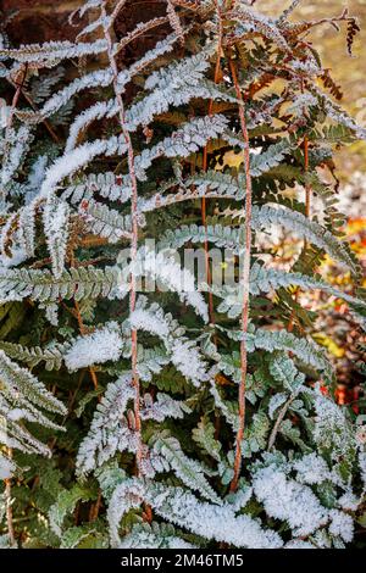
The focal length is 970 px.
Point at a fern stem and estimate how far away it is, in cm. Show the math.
Pixel: (244, 282)
Opposite edges: (233, 62), (233, 490)
Size in pixels = 490 - 62 = 428 px
Real size ≈ 40.0 cm
Depth = focal length · real size / size in pixels = 970 · 40.0 / 428 = 90.7 cm
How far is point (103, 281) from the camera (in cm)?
89.9
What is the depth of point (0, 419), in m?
0.895
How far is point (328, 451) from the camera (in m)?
0.943
